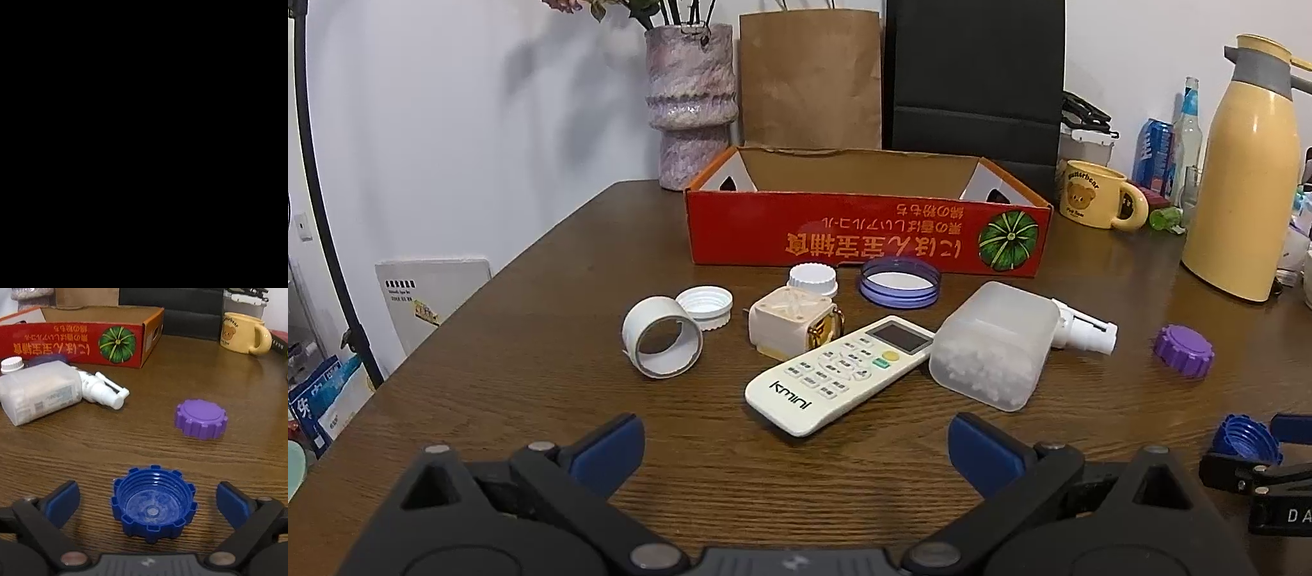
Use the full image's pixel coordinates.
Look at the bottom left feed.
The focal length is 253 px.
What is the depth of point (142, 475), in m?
0.167
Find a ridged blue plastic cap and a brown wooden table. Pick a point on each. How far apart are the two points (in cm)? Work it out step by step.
Ridged blue plastic cap: at (153, 506), depth ≈ 15.4 cm
Brown wooden table: at (267, 468), depth ≈ 20.8 cm
Difference in the image plane ≈ 10.4 cm
Depth difference = 20.8 - 15.4 = 5.4 cm
Total distance = √(difference in the image plane² + depth difference²) = √(10.4² + 5.4²) = 11.7 cm
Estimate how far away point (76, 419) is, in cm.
25.6
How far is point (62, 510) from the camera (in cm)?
10.9
